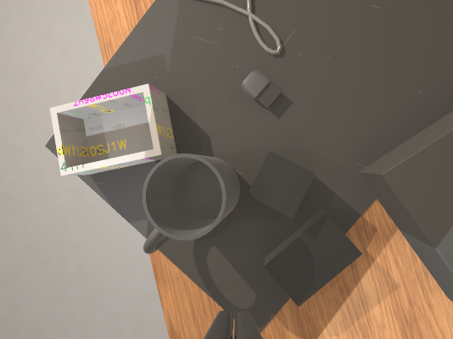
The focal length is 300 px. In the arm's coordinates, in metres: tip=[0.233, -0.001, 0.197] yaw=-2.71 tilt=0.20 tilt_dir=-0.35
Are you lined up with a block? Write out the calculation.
Block: at (310, 258)
Spot straight below the gripper: (259, 236)
Gap right in the picture ≈ 0.050 m
Gap up in the picture ≈ -0.011 m
Picture right, in the arm's axes = (cos(yaw), sin(yaw)) = (cos(-2.71), sin(-2.71)) = (-0.908, -0.418)
Picture up, in the arm's axes = (-sin(yaw), cos(yaw)) = (0.418, -0.908)
Move = gap right × picture right + gap up × picture up = 0.050 × (-0.908, -0.418) + (-0.011) × (0.418, -0.908) = (-0.050, -0.011) m
New position = tip + move = (0.233, -0.001) + (-0.050, -0.011) = (0.183, -0.012) m
Distance to move = √((-0.050)² + (-0.011)²) = 0.051 m
Lined up (within 0.02 m)? 0.051 ≥ 0.02, so no
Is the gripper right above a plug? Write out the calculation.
Plug: at (260, 88)
Spot straight below the gripper: (259, 236)
Gap right in the picture ≈ 0.000 m
Gap up in the picture ≈ 0.154 m
Picture right, in the arm's axes = (cos(yaw), sin(yaw)) = (cos(-2.71), sin(-2.71)) = (-0.908, -0.418)
Picture up, in the arm's axes = (-sin(yaw), cos(yaw)) = (0.418, -0.908)
Move = gap right × picture right + gap up × picture up = 0.000 × (-0.908, -0.418) + 0.154 × (0.418, -0.908) = (0.064, -0.140) m
New position = tip + move = (0.233, -0.001) + (0.064, -0.140) = (0.297, -0.141) m
Distance to move = √(0.064² + (-0.140)²) = 0.154 m
Lined up (within 0.02 m)? 0.154 ≥ 0.02, so no
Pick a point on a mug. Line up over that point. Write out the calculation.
Mug: at (187, 197)
Spot straight below the gripper: (259, 236)
Gap right in the picture ≈ -0.078 m
Gap up in the picture ≈ 0.039 m
Picture right, in the arm's axes = (cos(yaw), sin(yaw)) = (cos(-2.71), sin(-2.71)) = (-0.908, -0.418)
Picture up, in the arm's axes = (-sin(yaw), cos(yaw)) = (0.418, -0.908)
Move = gap right × picture right + gap up × picture up = -0.078 × (-0.908, -0.418) + 0.039 × (0.418, -0.908) = (0.087, -0.003) m
New position = tip + move = (0.233, -0.001) + (0.087, -0.003) = (0.320, -0.004) m
Distance to move = √(0.087² + (-0.003)²) = 0.087 m
Already lined up (within 0.02 m)? 0.087 ≥ 0.02, so no
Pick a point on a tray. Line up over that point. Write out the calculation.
Tray: at (113, 130)
Spot straight below the gripper: (259, 236)
Gap right in the picture ≈ -0.167 m
Gap up in the picture ≈ 0.111 m
Picture right, in the arm's axes = (cos(yaw), sin(yaw)) = (cos(-2.71), sin(-2.71)) = (-0.908, -0.418)
Picture up, in the arm's axes = (-sin(yaw), cos(yaw)) = (0.418, -0.908)
Move = gap right × picture right + gap up × picture up = -0.167 × (-0.908, -0.418) + 0.111 × (0.418, -0.908) = (0.198, -0.031) m
New position = tip + move = (0.233, -0.001) + (0.198, -0.031) = (0.431, -0.032) m
Distance to move = √(0.198² + (-0.031)²) = 0.200 m
Already lined up (within 0.02 m)? 0.200 ≥ 0.02, so no
